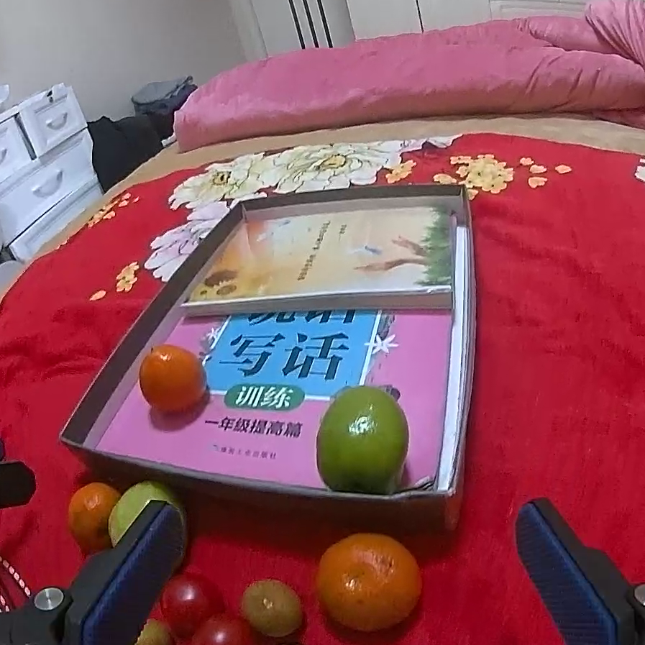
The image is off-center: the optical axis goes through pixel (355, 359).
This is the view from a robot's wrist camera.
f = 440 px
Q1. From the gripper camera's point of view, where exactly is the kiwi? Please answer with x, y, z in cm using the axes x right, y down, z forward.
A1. -3.3, 9.2, 16.0

